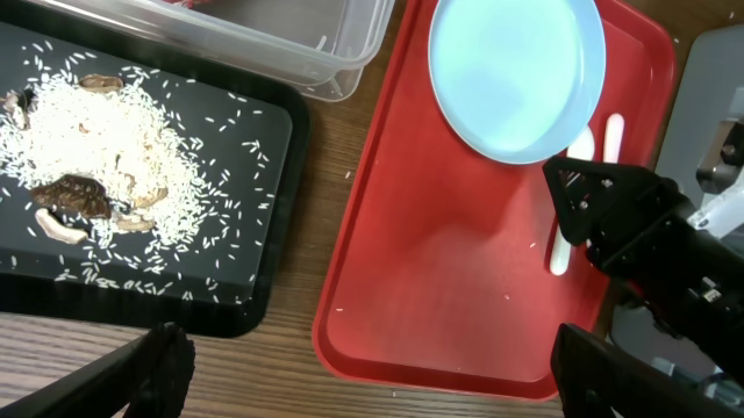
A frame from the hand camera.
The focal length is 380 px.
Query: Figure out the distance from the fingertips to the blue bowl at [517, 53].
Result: About 13.3 in straight-line.
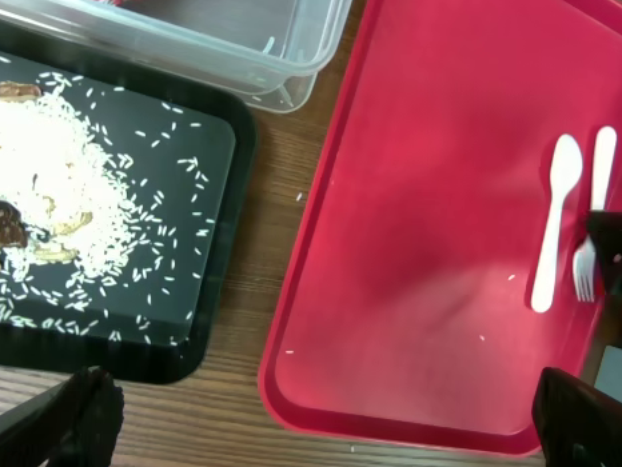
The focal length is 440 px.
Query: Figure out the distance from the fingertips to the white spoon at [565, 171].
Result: About 14.2 in straight-line.
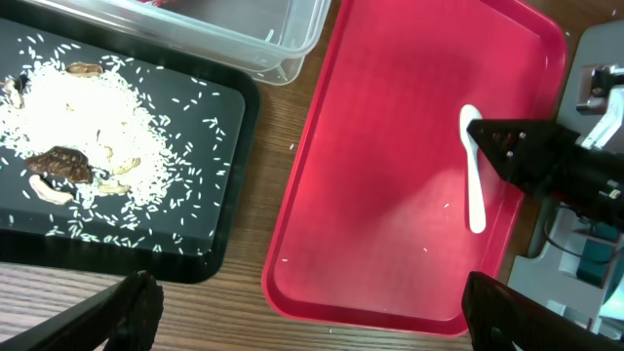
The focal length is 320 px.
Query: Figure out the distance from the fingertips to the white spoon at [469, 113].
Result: About 13.8 in straight-line.
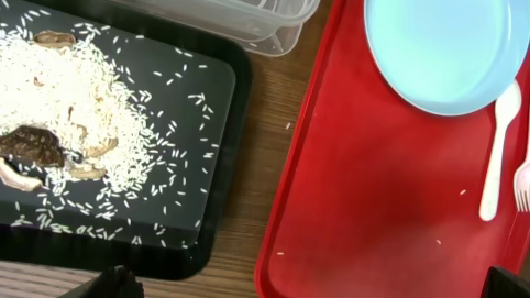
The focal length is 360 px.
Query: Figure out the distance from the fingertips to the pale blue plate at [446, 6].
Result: About 13.3 in straight-line.
